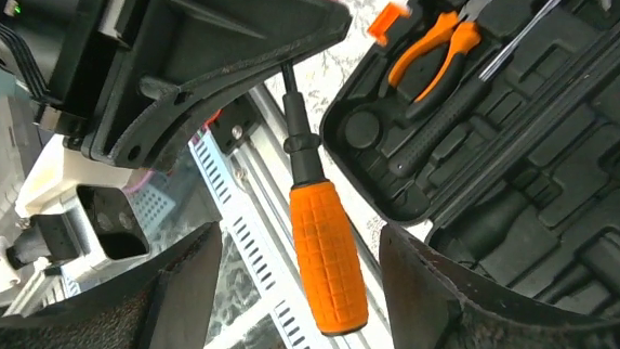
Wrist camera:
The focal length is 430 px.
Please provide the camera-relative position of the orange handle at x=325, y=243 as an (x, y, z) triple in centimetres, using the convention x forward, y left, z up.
(17.4, -1.0, -2.8)
